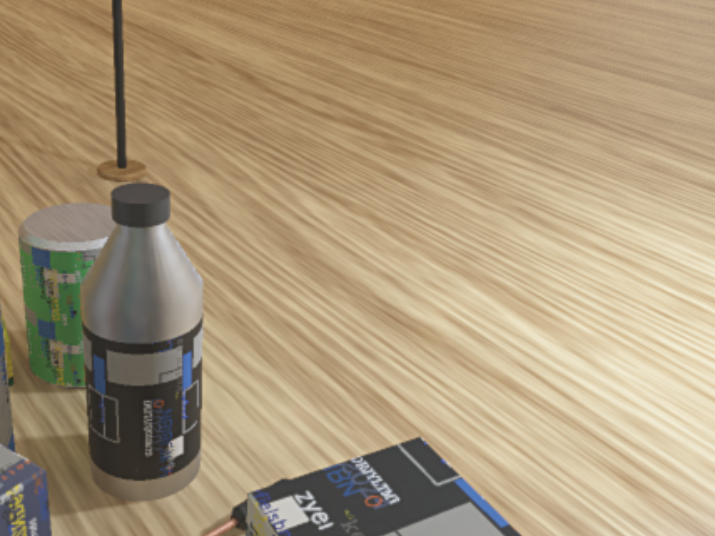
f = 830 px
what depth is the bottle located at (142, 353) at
Approximately 0.43 meters.
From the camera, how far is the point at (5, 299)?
Approximately 0.66 meters.
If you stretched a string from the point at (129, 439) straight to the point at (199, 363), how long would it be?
Approximately 0.06 meters.
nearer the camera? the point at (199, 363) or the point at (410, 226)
The point at (199, 363).
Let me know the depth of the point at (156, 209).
Approximately 0.42 meters.
